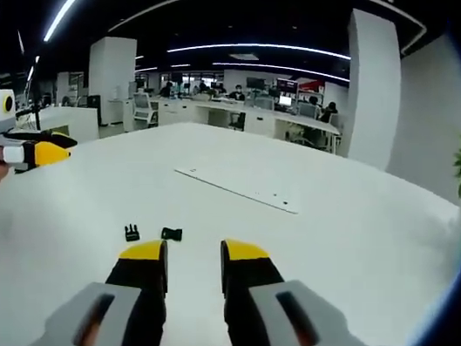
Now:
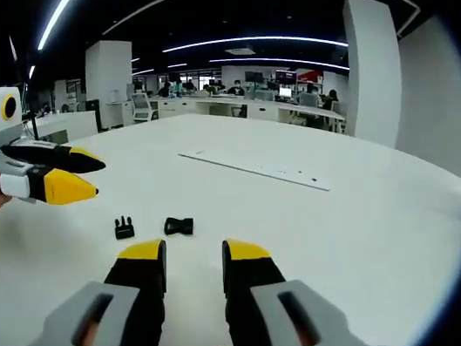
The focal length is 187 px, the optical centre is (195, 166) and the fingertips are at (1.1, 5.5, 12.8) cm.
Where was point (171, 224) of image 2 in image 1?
[166, 233]
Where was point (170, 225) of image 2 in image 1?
[165, 233]
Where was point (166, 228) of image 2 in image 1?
[163, 236]
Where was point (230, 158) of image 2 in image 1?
[219, 177]
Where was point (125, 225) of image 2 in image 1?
[133, 231]
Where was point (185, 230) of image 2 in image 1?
[177, 238]
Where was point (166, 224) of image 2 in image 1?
[163, 232]
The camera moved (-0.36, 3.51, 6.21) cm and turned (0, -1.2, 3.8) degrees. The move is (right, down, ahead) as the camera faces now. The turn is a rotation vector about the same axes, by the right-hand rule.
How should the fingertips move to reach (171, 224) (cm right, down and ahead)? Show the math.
Same point in image 1: (166, 233)
Lens distortion: too large to triangulate
Estimated depth ≈ 17.5 cm
Right of the camera ≈ -2.3 cm
Down from the camera ≈ 5.7 cm
Offset = (right, down, depth) - fingertips = (-2.3, 5.7, 17.5) - (1.1, 5.5, 12.8) = (-3.4, 0.2, 4.7) cm
Would the fingertips close on that exact spot? no
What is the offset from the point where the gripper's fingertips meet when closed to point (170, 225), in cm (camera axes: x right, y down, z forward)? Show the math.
Same point in image 1: (165, 233)
Lens distortion: too large to triangulate
Estimated depth ≈ 17.4 cm
Right of the camera ≈ -2.4 cm
Down from the camera ≈ 5.8 cm
Offset = (right, down, depth) - fingertips = (-2.4, 5.8, 17.4) - (1.1, 5.5, 12.8) = (-3.5, 0.3, 4.6) cm
Would the fingertips close on that exact spot? no
